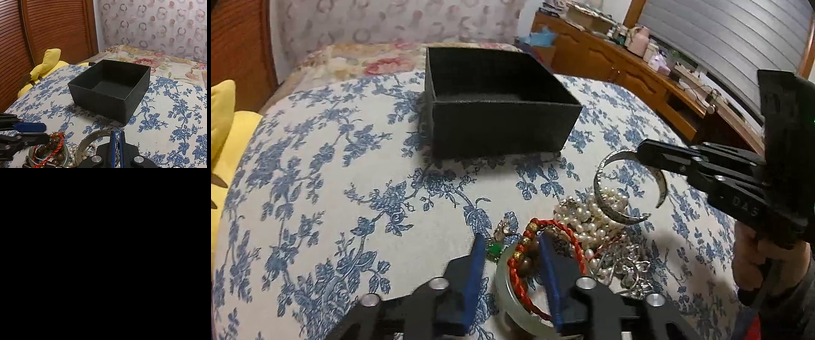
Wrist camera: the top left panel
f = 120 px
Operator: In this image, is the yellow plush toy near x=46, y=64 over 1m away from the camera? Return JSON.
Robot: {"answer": false}
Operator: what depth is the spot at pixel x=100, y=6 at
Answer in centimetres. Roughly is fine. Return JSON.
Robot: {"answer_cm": 199}
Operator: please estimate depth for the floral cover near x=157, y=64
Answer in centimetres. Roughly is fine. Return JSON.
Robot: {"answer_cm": 107}
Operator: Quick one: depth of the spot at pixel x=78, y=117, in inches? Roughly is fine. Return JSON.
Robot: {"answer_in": 9}
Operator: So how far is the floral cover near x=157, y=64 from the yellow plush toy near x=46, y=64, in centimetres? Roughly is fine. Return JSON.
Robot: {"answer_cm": 94}
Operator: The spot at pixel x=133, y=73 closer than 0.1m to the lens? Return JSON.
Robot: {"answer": false}
